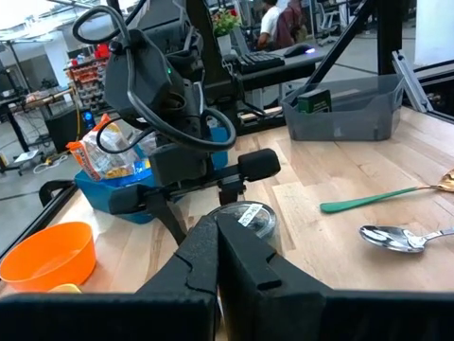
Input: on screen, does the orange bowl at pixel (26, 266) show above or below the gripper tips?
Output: below
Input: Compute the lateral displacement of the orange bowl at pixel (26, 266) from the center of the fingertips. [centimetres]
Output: 23cm to the left
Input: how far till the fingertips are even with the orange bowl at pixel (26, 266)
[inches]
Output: 10in
